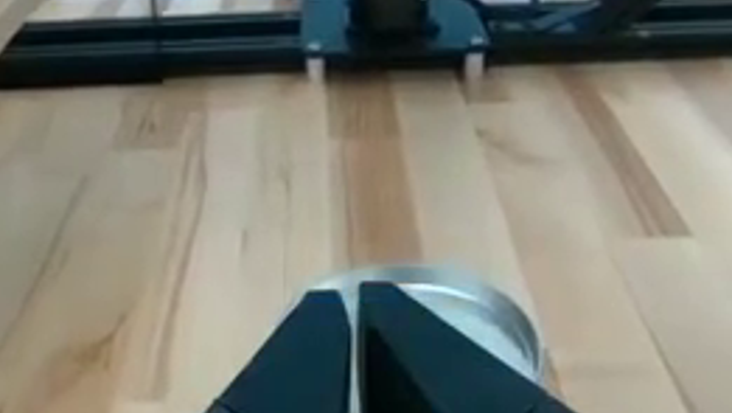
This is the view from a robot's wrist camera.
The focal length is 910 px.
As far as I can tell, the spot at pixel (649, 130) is 56 centimetres from the camera.
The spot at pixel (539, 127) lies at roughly 56 centimetres from the camera.
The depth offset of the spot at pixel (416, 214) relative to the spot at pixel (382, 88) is -14 centimetres.
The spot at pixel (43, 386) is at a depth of 36 centimetres.
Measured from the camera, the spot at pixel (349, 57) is 62 centimetres away.
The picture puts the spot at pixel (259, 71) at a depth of 63 centimetres.
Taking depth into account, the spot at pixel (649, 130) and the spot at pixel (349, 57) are 20 centimetres apart.
